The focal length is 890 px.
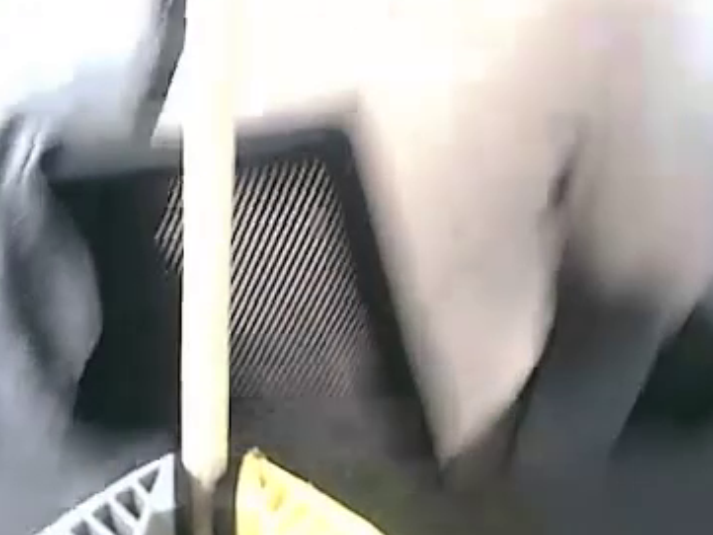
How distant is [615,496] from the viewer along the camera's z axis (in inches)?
16.81

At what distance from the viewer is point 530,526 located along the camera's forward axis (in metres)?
0.420

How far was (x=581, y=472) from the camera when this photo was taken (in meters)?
0.440

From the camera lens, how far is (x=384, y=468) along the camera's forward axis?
1.487ft

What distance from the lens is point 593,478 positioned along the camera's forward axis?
43.7 cm

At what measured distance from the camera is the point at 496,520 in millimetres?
424

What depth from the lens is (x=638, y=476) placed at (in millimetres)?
434

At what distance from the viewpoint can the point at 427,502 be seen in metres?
0.435
